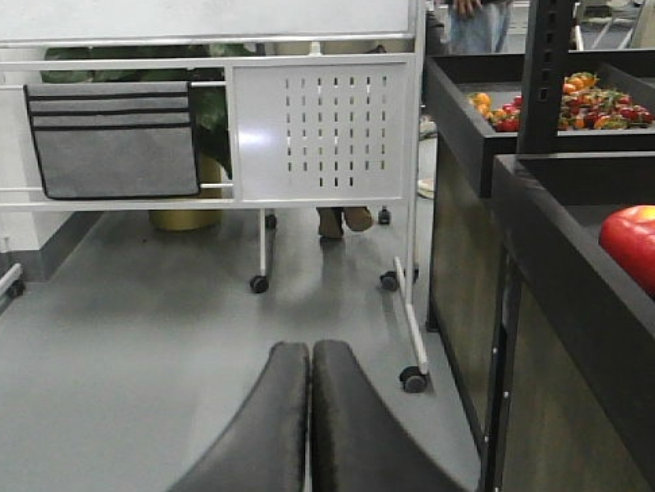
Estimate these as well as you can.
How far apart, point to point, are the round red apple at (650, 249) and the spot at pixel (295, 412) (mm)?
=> 658 millimeters
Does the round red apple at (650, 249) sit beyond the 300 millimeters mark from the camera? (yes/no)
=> yes
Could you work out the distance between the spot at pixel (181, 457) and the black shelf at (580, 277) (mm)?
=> 1064 millimeters
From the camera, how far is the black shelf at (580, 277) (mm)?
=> 667 millimeters
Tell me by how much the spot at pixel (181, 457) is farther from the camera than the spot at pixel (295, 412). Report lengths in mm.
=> 1370 millimeters
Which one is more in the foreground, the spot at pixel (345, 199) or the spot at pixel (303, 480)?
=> the spot at pixel (303, 480)
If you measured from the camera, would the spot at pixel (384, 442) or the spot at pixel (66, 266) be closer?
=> the spot at pixel (384, 442)
